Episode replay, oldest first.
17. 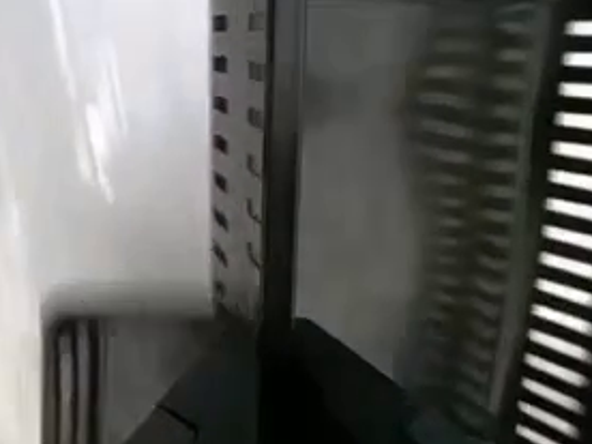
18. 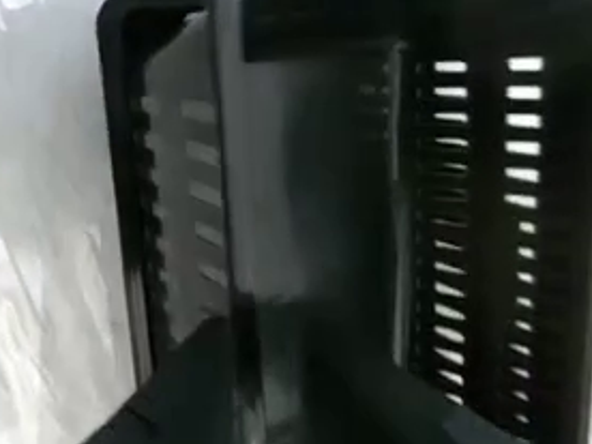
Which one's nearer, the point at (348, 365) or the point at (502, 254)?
the point at (348, 365)
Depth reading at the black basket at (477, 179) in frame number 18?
roughly 18.4 cm
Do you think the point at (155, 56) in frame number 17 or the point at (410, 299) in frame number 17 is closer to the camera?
the point at (410, 299) in frame number 17
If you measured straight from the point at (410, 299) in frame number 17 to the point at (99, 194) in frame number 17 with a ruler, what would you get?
roughly 13.9 cm
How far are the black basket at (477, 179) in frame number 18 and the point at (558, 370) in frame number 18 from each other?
roughly 5.1 cm
